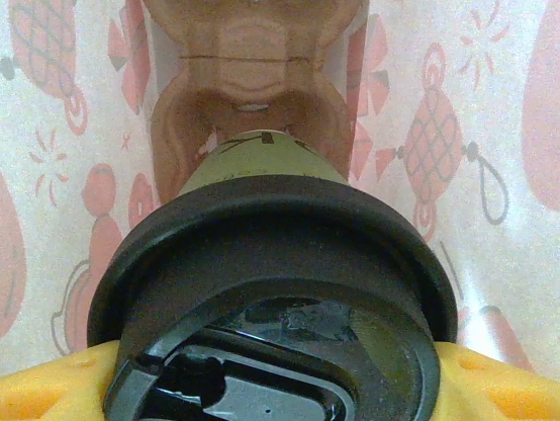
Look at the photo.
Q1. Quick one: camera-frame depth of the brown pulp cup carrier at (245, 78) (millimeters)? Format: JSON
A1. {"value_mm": 199}

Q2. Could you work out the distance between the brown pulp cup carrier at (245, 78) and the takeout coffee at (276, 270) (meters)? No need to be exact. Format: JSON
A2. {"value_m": 0.15}

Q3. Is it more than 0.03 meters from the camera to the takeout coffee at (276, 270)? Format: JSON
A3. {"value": true}

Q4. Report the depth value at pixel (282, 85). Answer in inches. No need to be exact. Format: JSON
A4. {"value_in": 8}

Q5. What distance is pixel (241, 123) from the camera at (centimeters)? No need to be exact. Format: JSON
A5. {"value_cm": 22}

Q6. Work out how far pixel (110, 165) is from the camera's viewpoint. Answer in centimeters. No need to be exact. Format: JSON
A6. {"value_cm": 15}

